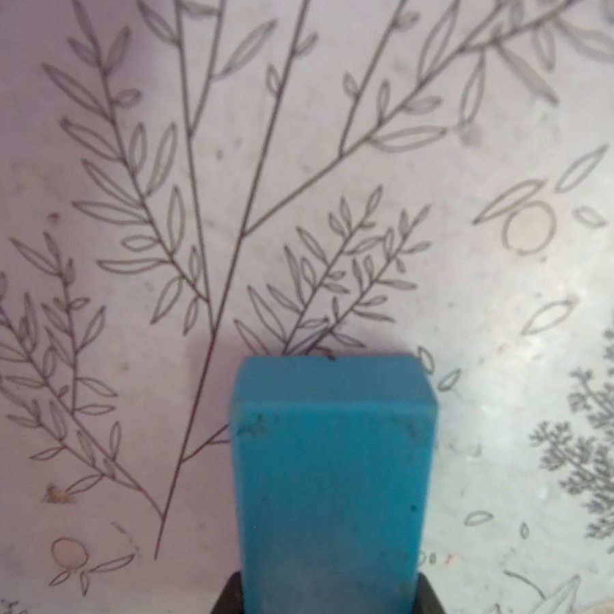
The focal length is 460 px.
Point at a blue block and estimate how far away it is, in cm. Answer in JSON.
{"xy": [333, 425], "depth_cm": 6.4}
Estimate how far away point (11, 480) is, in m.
0.087
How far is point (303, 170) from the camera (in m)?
0.064
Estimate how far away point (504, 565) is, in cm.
9.2
